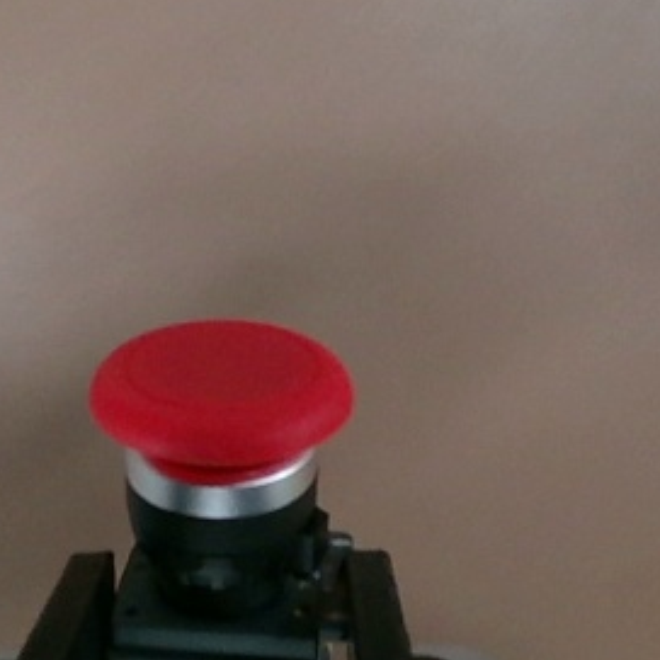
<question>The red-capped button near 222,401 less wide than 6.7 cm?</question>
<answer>yes</answer>
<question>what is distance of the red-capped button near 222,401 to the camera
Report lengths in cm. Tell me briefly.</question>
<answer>In camera coordinates, the red-capped button near 222,401 has a depth of 13.5 cm.</answer>
